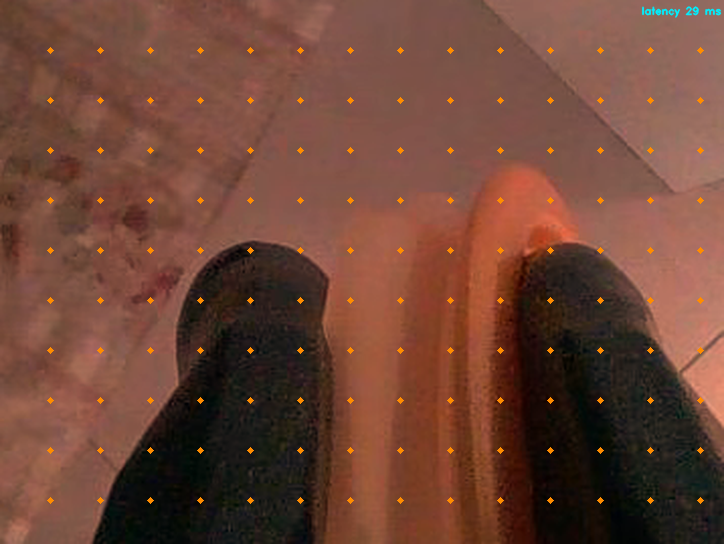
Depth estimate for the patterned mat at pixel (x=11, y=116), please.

Somewhere near 715 mm.

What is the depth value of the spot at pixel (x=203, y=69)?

700 mm or so.

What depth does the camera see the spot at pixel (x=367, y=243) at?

Somewhere near 95 mm.

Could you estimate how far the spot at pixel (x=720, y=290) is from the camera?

Maybe 660 mm.

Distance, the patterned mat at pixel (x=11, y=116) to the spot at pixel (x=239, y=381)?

I'd say 726 mm.

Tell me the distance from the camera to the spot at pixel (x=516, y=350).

Close to 82 mm.

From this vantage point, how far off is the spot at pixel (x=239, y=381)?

Looks like 68 mm.

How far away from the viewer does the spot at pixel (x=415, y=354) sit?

Its depth is about 79 mm.

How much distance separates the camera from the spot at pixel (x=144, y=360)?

705 mm or so.

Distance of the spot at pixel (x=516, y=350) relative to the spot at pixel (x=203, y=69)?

About 661 mm, straight-line.

